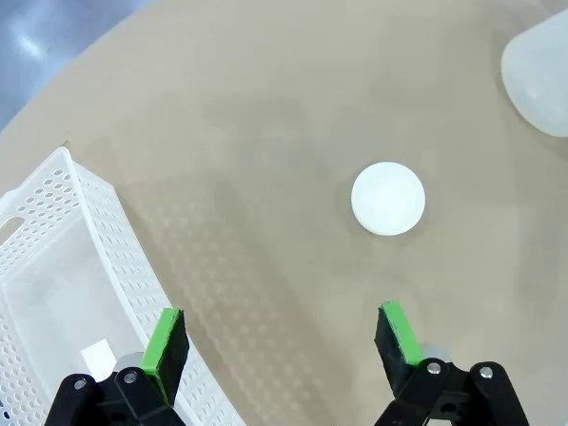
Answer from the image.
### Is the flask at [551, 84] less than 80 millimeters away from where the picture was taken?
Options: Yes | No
No

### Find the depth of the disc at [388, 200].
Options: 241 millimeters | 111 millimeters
241 millimeters

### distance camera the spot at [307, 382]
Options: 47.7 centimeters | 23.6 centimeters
23.6 centimeters

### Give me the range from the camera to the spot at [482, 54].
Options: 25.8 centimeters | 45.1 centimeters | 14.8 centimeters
25.8 centimeters

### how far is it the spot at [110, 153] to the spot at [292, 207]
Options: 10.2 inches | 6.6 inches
6.6 inches

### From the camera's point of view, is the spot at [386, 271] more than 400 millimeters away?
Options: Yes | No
No

